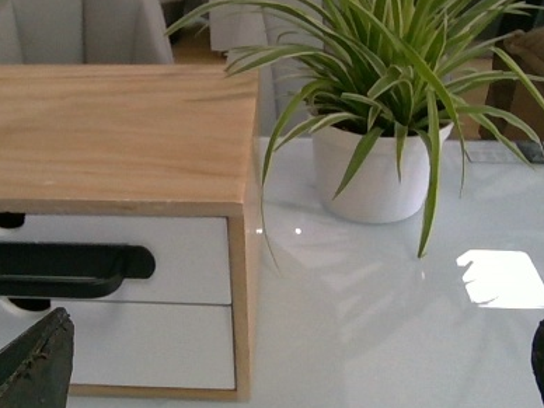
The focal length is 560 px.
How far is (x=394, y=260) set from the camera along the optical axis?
663mm

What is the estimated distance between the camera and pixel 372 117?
23.85 inches

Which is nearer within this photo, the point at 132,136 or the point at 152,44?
the point at 132,136

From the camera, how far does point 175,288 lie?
41.1cm

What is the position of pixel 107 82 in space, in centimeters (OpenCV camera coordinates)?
(-16.7, -12.3, 56.0)

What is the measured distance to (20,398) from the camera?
0.078m

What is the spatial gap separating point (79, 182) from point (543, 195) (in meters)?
0.656

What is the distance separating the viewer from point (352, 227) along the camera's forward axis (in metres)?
0.718

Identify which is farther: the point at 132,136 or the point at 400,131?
the point at 400,131

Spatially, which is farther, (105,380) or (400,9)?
(400,9)

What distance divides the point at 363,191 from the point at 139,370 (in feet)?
1.119

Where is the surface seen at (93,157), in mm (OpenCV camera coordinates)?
(-136, -35, 422)

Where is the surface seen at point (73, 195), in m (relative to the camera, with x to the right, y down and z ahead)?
(-0.136, -0.006, 0.377)

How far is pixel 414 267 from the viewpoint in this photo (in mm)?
651

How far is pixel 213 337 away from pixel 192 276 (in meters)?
0.063

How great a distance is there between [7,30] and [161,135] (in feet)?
2.881

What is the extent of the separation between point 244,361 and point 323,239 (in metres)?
0.271

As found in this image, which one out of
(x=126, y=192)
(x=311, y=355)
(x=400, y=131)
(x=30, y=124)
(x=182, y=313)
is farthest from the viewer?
(x=400, y=131)

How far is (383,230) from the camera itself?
71.3 cm

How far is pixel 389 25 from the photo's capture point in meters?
0.603

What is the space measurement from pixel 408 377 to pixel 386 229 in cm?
23.8

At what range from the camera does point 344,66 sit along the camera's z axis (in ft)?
2.039

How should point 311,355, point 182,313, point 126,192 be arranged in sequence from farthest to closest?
1. point 311,355
2. point 182,313
3. point 126,192
